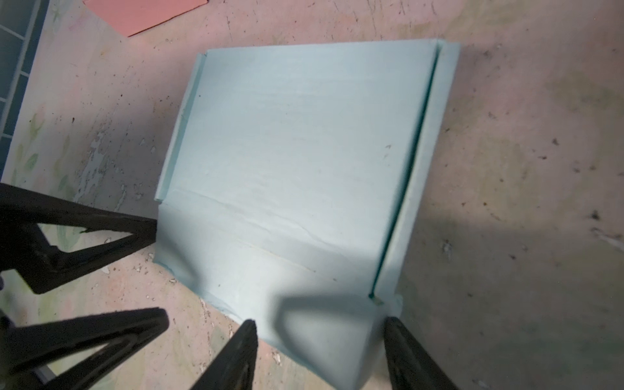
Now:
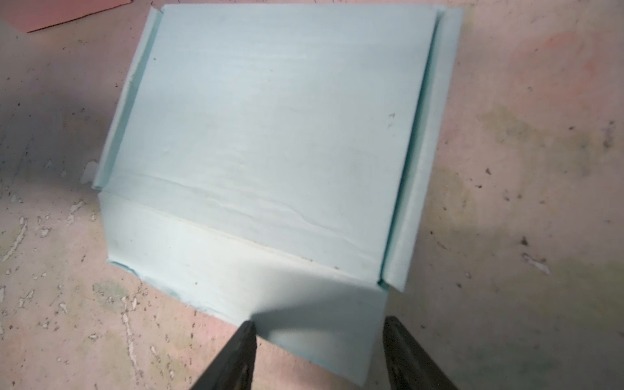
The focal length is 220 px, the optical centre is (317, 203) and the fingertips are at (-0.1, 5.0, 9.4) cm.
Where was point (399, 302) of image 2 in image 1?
[446, 270]
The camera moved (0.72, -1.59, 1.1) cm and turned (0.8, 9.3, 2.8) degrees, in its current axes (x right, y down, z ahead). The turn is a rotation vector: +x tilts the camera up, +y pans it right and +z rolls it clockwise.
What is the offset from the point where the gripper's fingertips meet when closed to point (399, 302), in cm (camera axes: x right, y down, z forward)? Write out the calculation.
Match in image 1: (446, 270)
Lens distortion: small
Without the rotation = (446, 270) rotated by (-0.8, -9.3, -2.8) degrees = (405, 263)
Shift in y = 263 - 302 = -39 px
Pixels from centre = 263 - 203 = 60 px
Depth = (focal length * move down - pixels from centre * move ahead) / shift = (220 * (-1.59) - 60 * 1.1) / (-39) = (-349.8 - 66) / (-39) = -415.8 / (-39) = 10.7 cm
Right of the camera: about 4.0 cm
Down from the camera: about 4.5 cm
Offset = (right, down, depth) - fingertips = (4.0, 4.5, 10.7) - (-0.1, 5.0, 9.4) = (4.1, -0.5, 1.3) cm
Would the fingertips close on that exact spot? maybe
